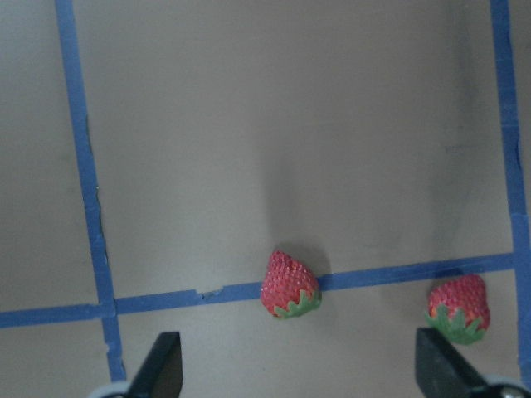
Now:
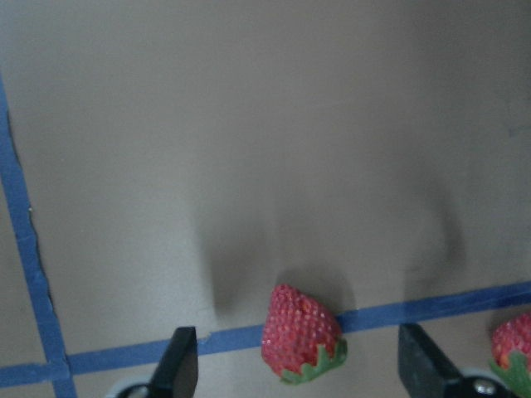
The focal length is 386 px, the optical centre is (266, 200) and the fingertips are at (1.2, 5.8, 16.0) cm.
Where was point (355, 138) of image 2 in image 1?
[335, 147]
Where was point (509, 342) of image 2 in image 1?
[438, 299]
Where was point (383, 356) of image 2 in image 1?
[350, 310]
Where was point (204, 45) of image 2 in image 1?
[231, 77]
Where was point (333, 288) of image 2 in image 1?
[315, 256]
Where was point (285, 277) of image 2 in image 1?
[280, 246]
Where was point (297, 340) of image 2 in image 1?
[286, 286]
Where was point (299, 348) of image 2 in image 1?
[287, 291]
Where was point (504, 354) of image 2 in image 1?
[434, 307]
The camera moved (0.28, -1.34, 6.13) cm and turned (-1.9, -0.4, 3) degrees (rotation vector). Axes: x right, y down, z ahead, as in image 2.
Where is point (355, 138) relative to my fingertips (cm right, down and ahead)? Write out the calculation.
Same point in image 1: (335, 147)
Lens distortion: small
Without the rotation = (335, 147) rotated by (1.9, 0.4, -3) degrees = (335, 130)
Parallax in x = 335 - 355 = -20 px
Pixels from centre = 335 - 266 = 69 px
Depth = (focal length × move right - pixels from centre × move ahead) / parallax = (386 × 0.28 - 69 × 6.13) / (-20) = (108.08 - 422.97) / (-20) = -314.89 / (-20) = 15.7 cm
Right of the camera = (x - centre x) × depth / focal length = (355 - 266) × 15.7 / 386 = 3.6 cm
Down from the camera = (y - centre y) × depth / focal length = (138 - 200) × 15.7 / 386 = -2.5 cm
Offset = (right, down, depth) - fingertips = (3.6, -2.5, 15.7) - (1.2, 5.8, 16.0) = (2.4, -8.3, -0.3) cm
Would the fingertips close on that exact spot? no
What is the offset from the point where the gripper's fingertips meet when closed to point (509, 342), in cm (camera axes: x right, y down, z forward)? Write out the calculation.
Same point in image 1: (438, 299)
Lens distortion: small
Without the rotation = (438, 299) rotated by (1.9, 0.4, -3) degrees = (445, 277)
Parallax in y = 277 - 342 = -65 px
Pixels from centre = 277 - 200 = 77 px
Depth = (focal length × move down - pixels from centre × move ahead) / parallax = (386 × (-1.34) - 77 × 6.13) / (-65) = (-517.24 - 472.01) / (-65) = -989.25 / (-65) = 15.2 cm
Right of the camera = (x - centre x) × depth / focal length = (509 - 266) × 15.2 / 386 = 9.6 cm
Down from the camera = (y - centre y) × depth / focal length = (342 - 200) × 15.2 / 386 = 5.6 cm
Offset = (right, down, depth) - fingertips = (9.6, 5.6, 15.2) - (1.2, 5.8, 16.0) = (8.4, -0.2, -0.8) cm
Would the fingertips close on that exact spot? no
